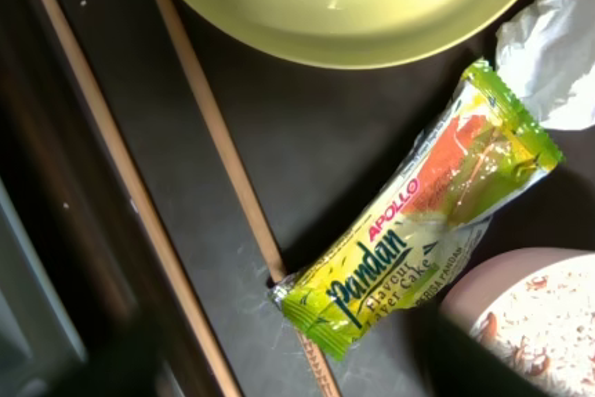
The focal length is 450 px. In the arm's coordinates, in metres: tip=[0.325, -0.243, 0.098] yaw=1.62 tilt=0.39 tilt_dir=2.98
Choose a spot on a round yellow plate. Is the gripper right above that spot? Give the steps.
Round yellow plate: at (372, 10)
Where the gripper would land: (262, 224)
Offset right in the image ~ 0.043 m
Offset up in the image ~ 0.090 m
Image right, in the arm's axes = (cos(yaw), sin(yaw)) = (cos(1.62), sin(1.62)) = (-0.049, 0.999)
Image up, in the arm's axes = (-sin(yaw), cos(yaw)) = (-0.999, -0.049)
Move = offset right * image right + offset up * image up = 0.043 * (-0.049, 0.999) + 0.090 * (-0.999, -0.049) = (-0.092, 0.039) m
New position = tip + move = (0.325, -0.243) + (-0.092, 0.039) = (0.233, -0.204) m
Length of the move = sqrt((-0.092)**2 + 0.039**2) = 0.100 m
Lined up (within 0.02 m)? 0.100 >= 0.02, so no
